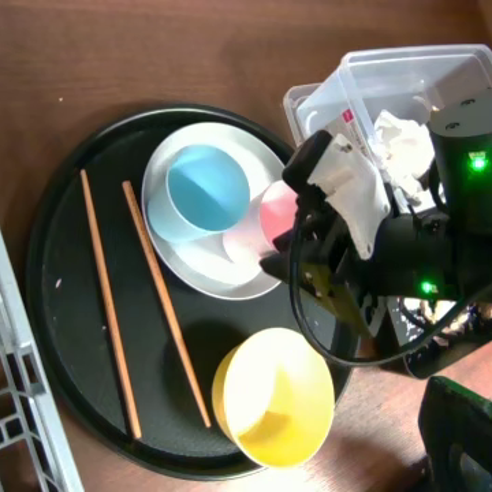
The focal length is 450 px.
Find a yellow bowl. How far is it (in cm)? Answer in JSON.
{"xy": [274, 395], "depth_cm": 44.6}
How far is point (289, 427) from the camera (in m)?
0.431
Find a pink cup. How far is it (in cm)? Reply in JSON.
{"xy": [267, 220], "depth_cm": 39.2}
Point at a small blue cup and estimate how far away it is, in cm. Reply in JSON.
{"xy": [200, 198], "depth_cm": 37.1}
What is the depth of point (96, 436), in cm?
35.3
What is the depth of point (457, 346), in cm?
59.0
